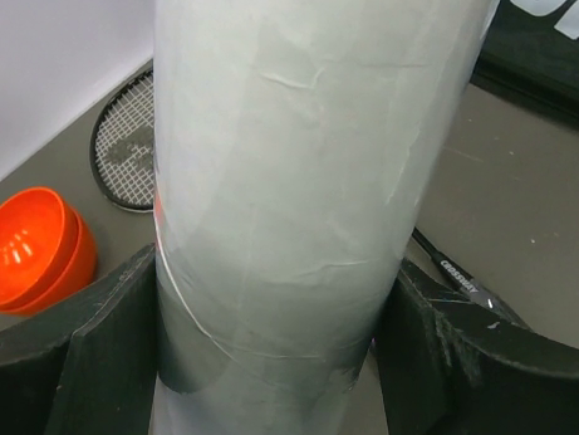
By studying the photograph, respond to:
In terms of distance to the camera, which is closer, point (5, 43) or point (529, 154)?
point (529, 154)

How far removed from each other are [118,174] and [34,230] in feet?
0.383

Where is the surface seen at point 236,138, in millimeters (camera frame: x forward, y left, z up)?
(77, 8, 13)

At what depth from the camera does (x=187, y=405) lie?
0.121m

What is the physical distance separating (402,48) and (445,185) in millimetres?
347

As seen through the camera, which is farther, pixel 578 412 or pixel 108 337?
pixel 108 337

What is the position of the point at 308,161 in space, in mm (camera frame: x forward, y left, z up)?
(77, -3, 9)

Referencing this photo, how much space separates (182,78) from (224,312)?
0.046 m

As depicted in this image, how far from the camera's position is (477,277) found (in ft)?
1.159

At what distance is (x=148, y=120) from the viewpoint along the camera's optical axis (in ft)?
1.866

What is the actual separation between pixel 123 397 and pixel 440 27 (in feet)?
0.303

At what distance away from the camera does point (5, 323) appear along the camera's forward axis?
0.486m

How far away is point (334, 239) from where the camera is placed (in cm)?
8.7

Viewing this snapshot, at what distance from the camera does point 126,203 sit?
50.7 cm

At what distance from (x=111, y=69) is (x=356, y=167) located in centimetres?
66.0

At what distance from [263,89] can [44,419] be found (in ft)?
0.183

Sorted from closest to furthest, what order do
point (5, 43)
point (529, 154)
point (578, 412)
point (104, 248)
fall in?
1. point (578, 412)
2. point (529, 154)
3. point (104, 248)
4. point (5, 43)

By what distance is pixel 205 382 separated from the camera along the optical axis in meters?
0.112

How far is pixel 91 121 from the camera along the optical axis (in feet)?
2.029

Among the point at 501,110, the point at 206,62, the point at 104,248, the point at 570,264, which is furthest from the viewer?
the point at 104,248

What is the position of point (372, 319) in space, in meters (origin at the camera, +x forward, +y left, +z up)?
(0.111, -0.018, -0.023)

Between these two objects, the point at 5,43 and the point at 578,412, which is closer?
the point at 578,412

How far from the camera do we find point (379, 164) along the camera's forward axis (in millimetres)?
80
